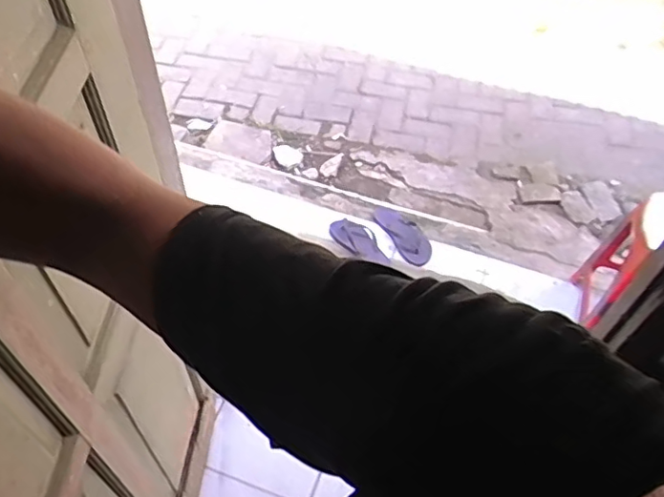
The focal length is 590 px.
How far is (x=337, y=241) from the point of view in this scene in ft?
5.864

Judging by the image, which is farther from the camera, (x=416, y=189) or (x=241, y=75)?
(x=241, y=75)

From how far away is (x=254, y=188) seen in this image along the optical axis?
202.9 centimetres

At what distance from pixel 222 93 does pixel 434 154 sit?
91.4cm

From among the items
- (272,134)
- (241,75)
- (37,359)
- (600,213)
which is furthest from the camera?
(241,75)

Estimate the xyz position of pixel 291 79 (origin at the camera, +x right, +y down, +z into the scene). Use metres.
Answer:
(-0.158, -0.669, 2.331)

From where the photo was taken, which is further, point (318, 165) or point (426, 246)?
point (318, 165)

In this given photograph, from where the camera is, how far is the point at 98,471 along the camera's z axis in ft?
2.718

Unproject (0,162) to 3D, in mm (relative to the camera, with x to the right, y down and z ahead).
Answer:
(-141, -37, 251)

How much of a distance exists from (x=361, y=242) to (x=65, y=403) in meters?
1.174

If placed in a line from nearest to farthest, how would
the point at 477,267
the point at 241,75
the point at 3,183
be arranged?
the point at 3,183 < the point at 477,267 < the point at 241,75

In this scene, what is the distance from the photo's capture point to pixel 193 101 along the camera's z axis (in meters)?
2.206

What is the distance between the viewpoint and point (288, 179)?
201.6cm

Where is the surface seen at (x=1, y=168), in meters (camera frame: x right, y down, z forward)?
(-0.141, -0.034, 0.252)

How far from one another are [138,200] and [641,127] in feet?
7.147

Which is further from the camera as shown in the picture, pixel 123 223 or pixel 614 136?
pixel 614 136

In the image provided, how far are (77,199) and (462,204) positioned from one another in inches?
69.79

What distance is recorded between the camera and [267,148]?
84.65 inches

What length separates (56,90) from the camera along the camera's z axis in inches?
26.36

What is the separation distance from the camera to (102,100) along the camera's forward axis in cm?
72.7

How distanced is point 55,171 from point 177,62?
241.5 centimetres

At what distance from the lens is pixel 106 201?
277mm

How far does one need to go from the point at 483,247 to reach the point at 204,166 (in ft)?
3.284
